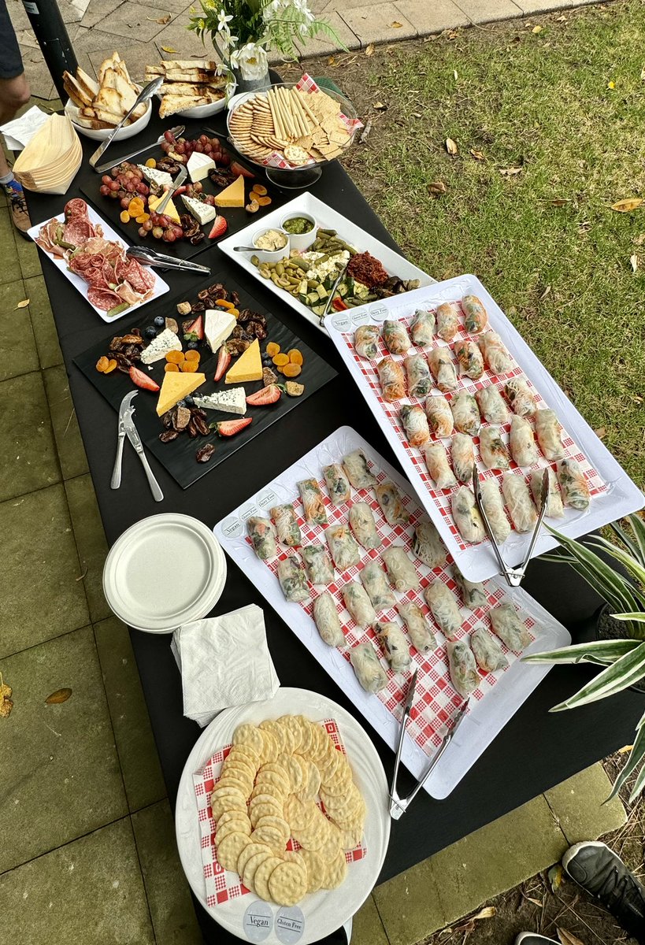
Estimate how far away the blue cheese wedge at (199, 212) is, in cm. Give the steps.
Endpoints: (182, 194), (208, 223)
Physical span ≈ 14.8 cm
Span in the image = √((208 − 182)² + (223 − 194)²) = 39 px
Focal length ≈ 570 px
Distance from the camera = focal length × physical span ÷ span in the image = 570 × 14.8 ÷ 39 = 216.3 cm
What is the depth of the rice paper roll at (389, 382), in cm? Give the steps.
Endpoints: (387, 357), (396, 400)
Physical span ≈ 12.7 cm
Span in the image = √((396 − 387)² + (400 − 357)²) = 44 px
Distance from the camera = focal length × physical span ÷ span in the image = 570 × 12.7 ÷ 44 = 164.5 cm
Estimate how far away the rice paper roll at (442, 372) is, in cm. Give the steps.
Endpoints: (435, 347), (450, 392)
Physical span ≈ 13.6 cm
Span in the image = √((450 − 435)² + (392 − 347)²) = 47 px
Distance from the camera = focal length × physical span ÷ span in the image = 570 × 13.6 ÷ 47 = 164.9 cm
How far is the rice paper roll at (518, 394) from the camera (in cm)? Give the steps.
Endpoints: (511, 379), (530, 416)
Physical span ≈ 11.7 cm
Span in the image = √((530 − 511)² + (416 − 379)²) = 42 px
Distance from the camera = focal length × physical span ÷ span in the image = 570 × 11.7 ÷ 42 = 158.8 cm
